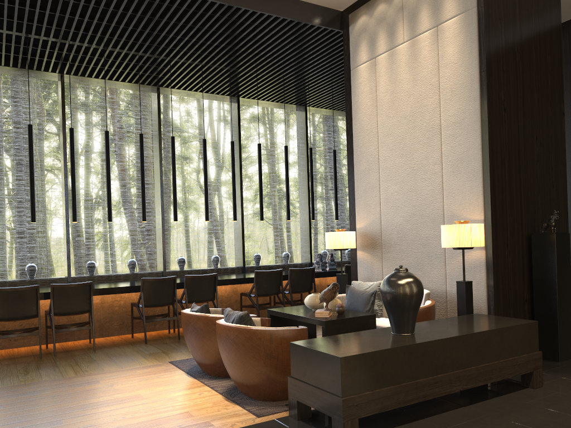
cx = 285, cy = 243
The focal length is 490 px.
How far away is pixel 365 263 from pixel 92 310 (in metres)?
3.37

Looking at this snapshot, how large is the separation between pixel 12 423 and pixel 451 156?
445 cm

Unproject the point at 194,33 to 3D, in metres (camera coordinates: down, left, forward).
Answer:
(-2.75, 1.19, 6.46)

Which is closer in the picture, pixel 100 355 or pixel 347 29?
pixel 100 355

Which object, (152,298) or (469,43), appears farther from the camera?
(152,298)

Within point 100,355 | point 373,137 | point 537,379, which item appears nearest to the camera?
point 537,379

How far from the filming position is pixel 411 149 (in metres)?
5.44

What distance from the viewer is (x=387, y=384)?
3.08 metres

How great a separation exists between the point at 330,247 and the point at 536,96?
8.90 ft

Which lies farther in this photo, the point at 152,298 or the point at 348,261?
the point at 348,261

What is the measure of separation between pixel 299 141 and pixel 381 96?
164 inches

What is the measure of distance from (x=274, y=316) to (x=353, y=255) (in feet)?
5.54

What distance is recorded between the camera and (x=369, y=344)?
3.24 m

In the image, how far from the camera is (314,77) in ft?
27.2

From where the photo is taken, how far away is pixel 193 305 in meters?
4.76

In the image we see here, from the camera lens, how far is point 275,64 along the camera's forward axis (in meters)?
7.56

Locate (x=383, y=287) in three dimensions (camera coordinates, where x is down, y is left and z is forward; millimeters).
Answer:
(318, -701, 3517)

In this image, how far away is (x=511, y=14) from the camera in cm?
479

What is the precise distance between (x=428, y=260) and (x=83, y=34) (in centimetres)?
550

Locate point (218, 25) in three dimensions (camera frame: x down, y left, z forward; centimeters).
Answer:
(-270, 83, 612)

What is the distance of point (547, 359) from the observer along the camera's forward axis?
4691mm

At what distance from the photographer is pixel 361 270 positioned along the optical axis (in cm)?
626

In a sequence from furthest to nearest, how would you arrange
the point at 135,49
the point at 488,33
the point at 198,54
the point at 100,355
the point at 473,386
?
1. the point at 198,54
2. the point at 135,49
3. the point at 100,355
4. the point at 488,33
5. the point at 473,386
